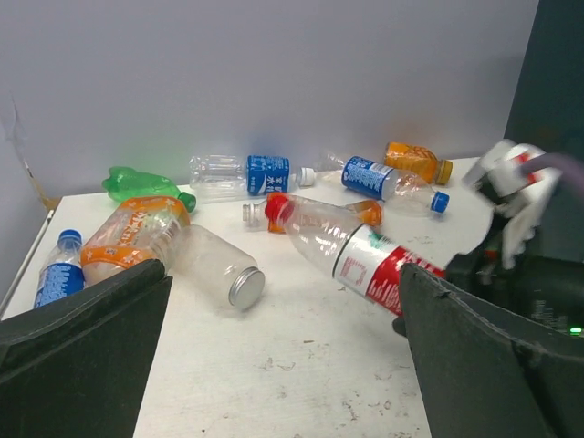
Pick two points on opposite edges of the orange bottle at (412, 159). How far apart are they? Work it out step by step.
Physical size ≈ 11.7 cm
Opposite edges: (387, 149), (450, 175)
Size in pixels = √((450 - 387)² + (175 - 149)²) = 68 px
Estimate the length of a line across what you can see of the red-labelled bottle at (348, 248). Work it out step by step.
Physical size ≈ 6.0 cm
Opposite edges: (331, 276), (364, 224)
Size in pixels = √((364 - 331)² + (276 - 224)²) = 62 px
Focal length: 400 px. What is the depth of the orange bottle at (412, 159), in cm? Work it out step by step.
Distance from the camera = focal length · physical size / size in pixels = 400 · 11.7 / 68 = 68.8 cm
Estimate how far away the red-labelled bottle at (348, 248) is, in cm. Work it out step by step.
Distance from the camera = focal length · physical size / size in pixels = 400 · 6.0 / 62 = 38.7 cm
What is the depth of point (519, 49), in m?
0.63
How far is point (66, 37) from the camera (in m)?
0.54
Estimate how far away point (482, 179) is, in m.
0.25
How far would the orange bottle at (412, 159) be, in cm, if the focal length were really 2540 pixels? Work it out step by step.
Distance from the camera = focal length · physical size / size in pixels = 2540 · 11.7 / 68 = 437.0 cm
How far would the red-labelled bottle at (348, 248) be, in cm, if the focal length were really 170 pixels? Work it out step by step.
Distance from the camera = focal length · physical size / size in pixels = 170 · 6.0 / 62 = 16.5 cm
